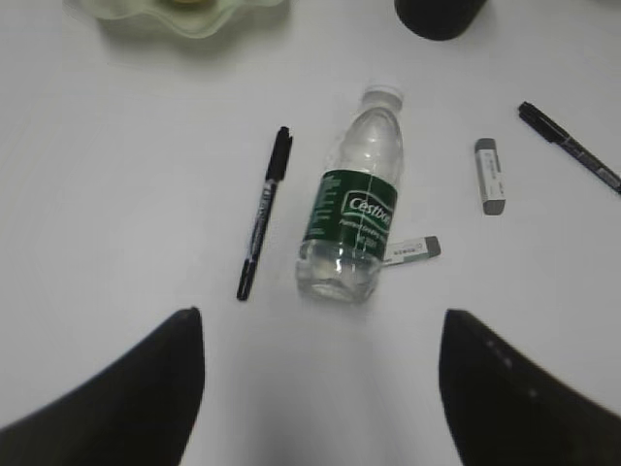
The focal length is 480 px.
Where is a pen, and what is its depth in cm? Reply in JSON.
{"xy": [277, 167], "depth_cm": 37.2}
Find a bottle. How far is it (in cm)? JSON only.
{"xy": [343, 245], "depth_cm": 31.2}
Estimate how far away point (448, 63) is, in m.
0.435
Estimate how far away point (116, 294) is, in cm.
33.7
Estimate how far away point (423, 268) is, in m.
0.373
